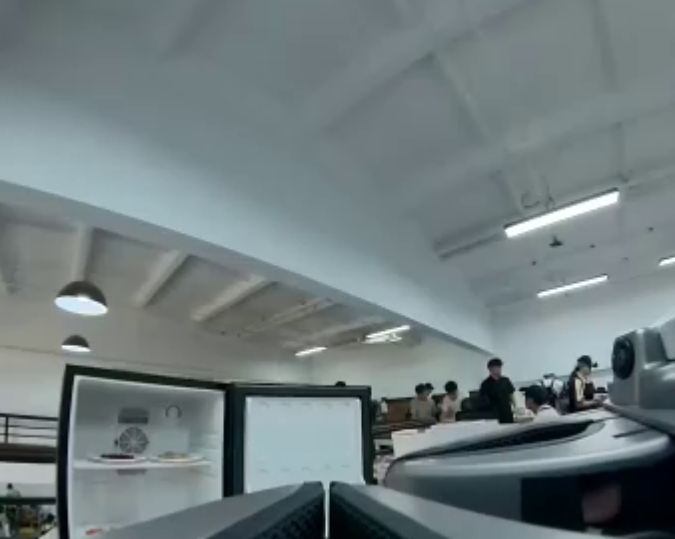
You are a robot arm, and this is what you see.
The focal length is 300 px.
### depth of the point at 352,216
307 centimeters

